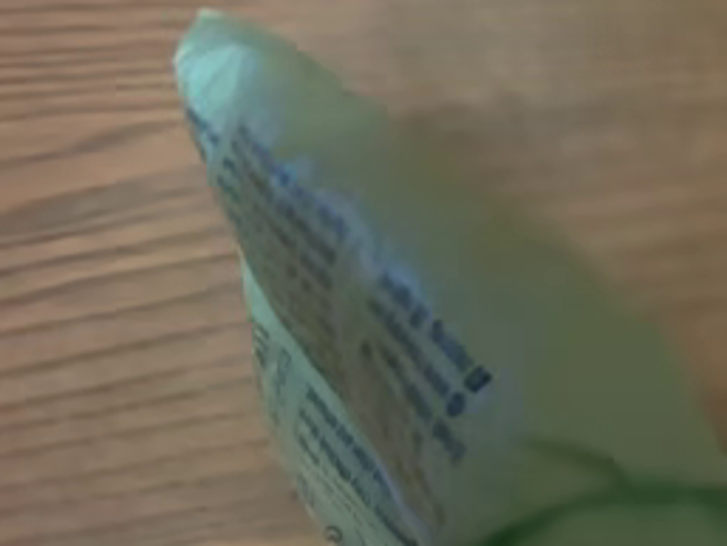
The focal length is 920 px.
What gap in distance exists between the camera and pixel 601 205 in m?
0.255

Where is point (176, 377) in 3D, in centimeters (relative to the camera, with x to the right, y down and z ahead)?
(-4.9, 2.9, 26.9)

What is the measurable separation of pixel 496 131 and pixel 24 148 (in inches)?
4.89

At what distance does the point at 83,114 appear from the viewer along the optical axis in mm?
261

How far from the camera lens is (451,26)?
25.2 centimetres

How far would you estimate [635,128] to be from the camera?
251mm

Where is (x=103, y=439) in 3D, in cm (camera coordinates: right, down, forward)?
(-6.9, 4.6, 27.3)

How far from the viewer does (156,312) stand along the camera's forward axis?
267 millimetres

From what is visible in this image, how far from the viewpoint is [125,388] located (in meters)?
0.270

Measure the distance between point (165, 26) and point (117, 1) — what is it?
0.52 inches

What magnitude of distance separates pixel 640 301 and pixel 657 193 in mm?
32

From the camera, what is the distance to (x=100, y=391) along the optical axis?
0.271 metres

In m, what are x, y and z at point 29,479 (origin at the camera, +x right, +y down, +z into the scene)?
(-0.089, 0.057, 0.276)

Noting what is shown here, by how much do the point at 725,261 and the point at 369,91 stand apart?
0.370ft

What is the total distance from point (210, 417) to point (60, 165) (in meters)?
0.078

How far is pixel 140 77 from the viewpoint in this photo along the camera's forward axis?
10.20 inches

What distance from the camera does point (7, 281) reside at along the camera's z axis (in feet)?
0.881

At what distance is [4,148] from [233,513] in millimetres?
116
